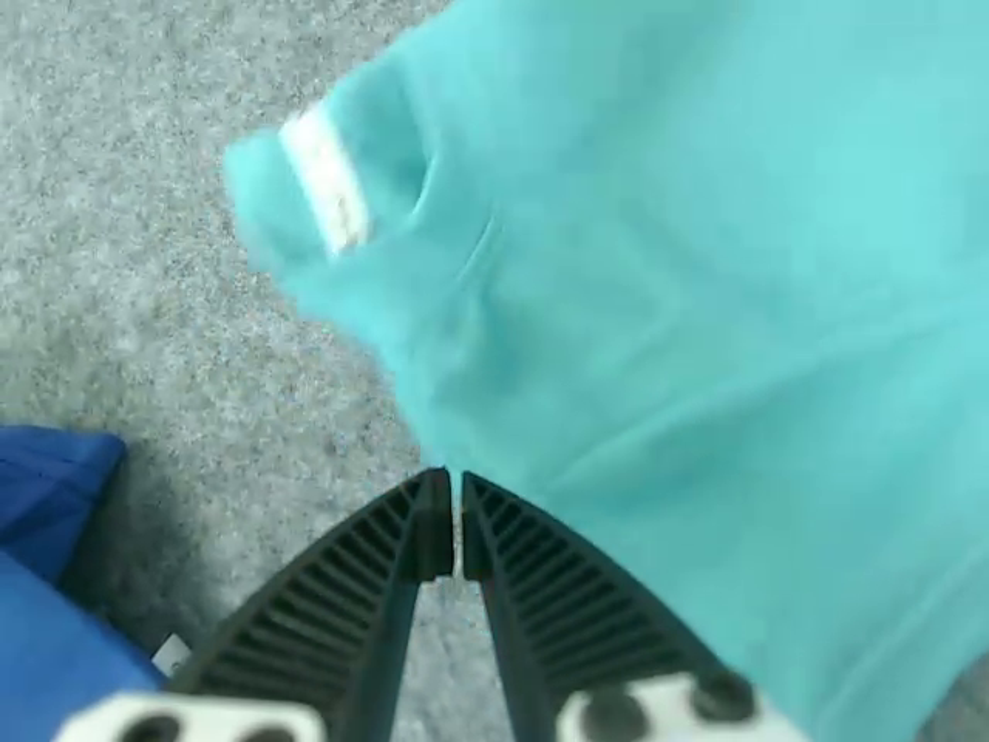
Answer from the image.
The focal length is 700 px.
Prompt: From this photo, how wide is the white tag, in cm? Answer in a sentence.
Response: For the white tag, the width is 1.5 centimeters.

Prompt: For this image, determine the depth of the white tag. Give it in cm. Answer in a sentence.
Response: Along the camera's viewing axis, the white tag is 18.2 centimeters out.

